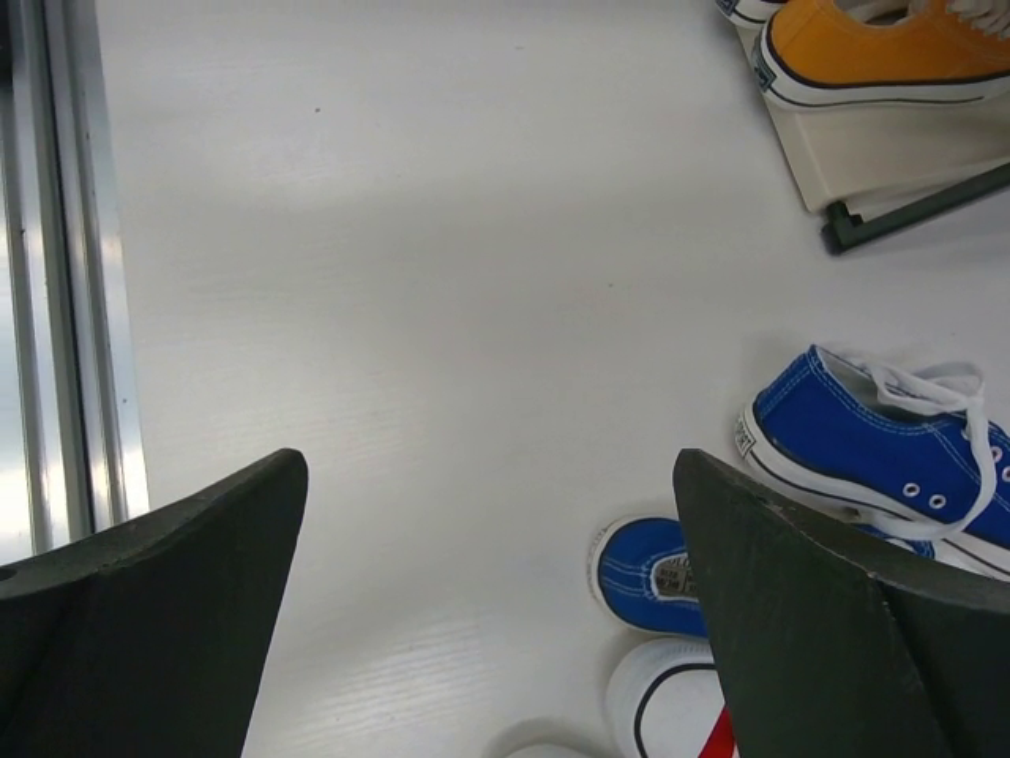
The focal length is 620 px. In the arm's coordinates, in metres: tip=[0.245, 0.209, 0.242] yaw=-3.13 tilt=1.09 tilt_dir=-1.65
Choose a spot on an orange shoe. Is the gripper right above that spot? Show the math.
Orange shoe: pixel (884, 48)
Going straight down, the gripper lands at: (428, 495)
Offset right in the image ≈ 0.268 m
Offset up in the image ≈ 0.276 m
Image right, in the arm's axes = (cos(yaw), sin(yaw)) = (cos(-3.13), sin(-3.13)) = (-1.000, -0.012)
Image up, in the arm's axes = (-sin(yaw), cos(yaw)) = (0.012, -1.000)
Move = offset right × image right + offset up × image up = 0.268 × (-1.000, -0.012) + 0.276 × (0.012, -1.000) = (-0.265, -0.279) m
New position = tip + move = (0.245, 0.209) + (-0.265, -0.279) = (-0.020, -0.070) m
Length of the move = √((-0.265)² + (-0.279)²) = 0.385 m
Lined up (within 0.02 m)? 0.385 ≥ 0.02, so no
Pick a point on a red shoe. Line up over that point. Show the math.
Red shoe: pixel (669, 712)
Going straight down, the gripper lands at: (428, 495)
Offset right in the image ≈ 0.127 m
Offset up in the image ≈ -0.113 m
Image right, in the arm's axes = (cos(yaw), sin(yaw)) = (cos(-3.13), sin(-3.13)) = (-1.000, -0.012)
Image up, in the arm's axes = (-sin(yaw), cos(yaw)) = (0.012, -1.000)
Move = offset right × image right + offset up × image up = 0.127 × (-1.000, -0.012) + (-0.113) × (0.012, -1.000) = (-0.128, 0.111) m
New position = tip + move = (0.245, 0.209) + (-0.128, 0.111) = (0.117, 0.320) m
Length of the move = √((-0.128)² + 0.111²) = 0.169 m
Lined up to begin with (within 0.02 m)? 0.169 ≥ 0.02, so no
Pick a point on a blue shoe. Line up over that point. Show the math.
Blue shoe: pixel (868, 458)
Going straight down, the gripper lands at: (428, 495)
Offset right in the image ≈ 0.236 m
Offset up in the image ≈ 0.020 m
Image right, in the arm's axes = (cos(yaw), sin(yaw)) = (cos(-3.13), sin(-3.13)) = (-1.000, -0.012)
Image up, in the arm's axes = (-sin(yaw), cos(yaw)) = (0.012, -1.000)
Move = offset right × image right + offset up × image up = 0.236 × (-1.000, -0.012) + 0.020 × (0.012, -1.000) = (-0.236, -0.023) m
New position = tip + move = (0.245, 0.209) + (-0.236, -0.023) = (0.009, 0.186) m
Length of the move = √((-0.236)² + (-0.023)²) = 0.237 m
Lined up to begin with (within 0.02 m)? 0.237 ≥ 0.02, so no
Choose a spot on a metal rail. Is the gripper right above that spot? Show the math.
Metal rail: pixel (63, 269)
Going straight down, the gripper lands at: (428, 495)
Offset right in the image ≈ -0.223 m
Offset up in the image ≈ 0.130 m
Image right, in the arm's axes = (cos(yaw), sin(yaw)) = (cos(-3.13), sin(-3.13)) = (-1.000, -0.012)
Image up, in the arm's axes = (-sin(yaw), cos(yaw)) = (0.012, -1.000)
Move = offset right × image right + offset up × image up = -0.223 × (-1.000, -0.012) + 0.130 × (0.012, -1.000) = (0.225, -0.127) m
New position = tip + move = (0.245, 0.209) + (0.225, -0.127) = (0.470, 0.082) m
Length of the move = √(0.225² + (-0.127)²) = 0.258 m
Lined up (within 0.02 m)? 0.258 ≥ 0.02, so no
